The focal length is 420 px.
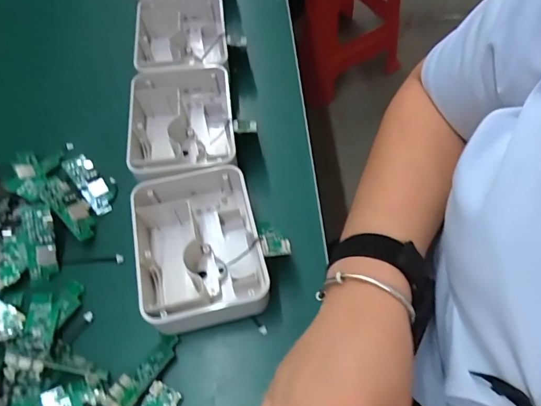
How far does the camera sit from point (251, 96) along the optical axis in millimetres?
528

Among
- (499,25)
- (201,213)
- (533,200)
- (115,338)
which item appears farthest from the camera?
(201,213)

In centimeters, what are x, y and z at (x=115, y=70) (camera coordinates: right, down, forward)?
(-44.1, -37.9, 122.2)

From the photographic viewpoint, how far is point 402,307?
26.1 centimetres

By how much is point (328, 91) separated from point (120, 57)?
641mm

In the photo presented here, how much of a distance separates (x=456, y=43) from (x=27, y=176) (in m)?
0.390

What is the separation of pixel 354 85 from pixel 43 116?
3.192 feet

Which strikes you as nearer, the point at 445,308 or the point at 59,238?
the point at 445,308

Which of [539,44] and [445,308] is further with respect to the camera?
[445,308]

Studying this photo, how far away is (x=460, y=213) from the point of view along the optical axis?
0.252m

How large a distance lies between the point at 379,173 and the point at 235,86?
232mm

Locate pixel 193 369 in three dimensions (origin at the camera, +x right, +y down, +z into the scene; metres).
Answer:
(-0.061, 0.132, 0.333)

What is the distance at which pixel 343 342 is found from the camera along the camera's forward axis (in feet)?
0.783

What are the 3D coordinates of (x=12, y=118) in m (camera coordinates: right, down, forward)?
(-0.757, -0.248, 1.260)

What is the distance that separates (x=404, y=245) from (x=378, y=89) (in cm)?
129.2

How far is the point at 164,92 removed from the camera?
1.424ft

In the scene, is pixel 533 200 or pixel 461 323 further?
pixel 461 323

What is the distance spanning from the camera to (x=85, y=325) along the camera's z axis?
13.69 inches

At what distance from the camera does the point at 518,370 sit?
0.217m

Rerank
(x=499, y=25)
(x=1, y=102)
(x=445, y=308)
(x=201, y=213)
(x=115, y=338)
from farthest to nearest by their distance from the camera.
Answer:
(x=1, y=102) > (x=201, y=213) > (x=115, y=338) > (x=445, y=308) > (x=499, y=25)

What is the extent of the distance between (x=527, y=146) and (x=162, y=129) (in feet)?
1.184

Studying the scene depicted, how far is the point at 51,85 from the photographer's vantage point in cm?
116.5

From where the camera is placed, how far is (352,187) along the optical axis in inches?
63.09
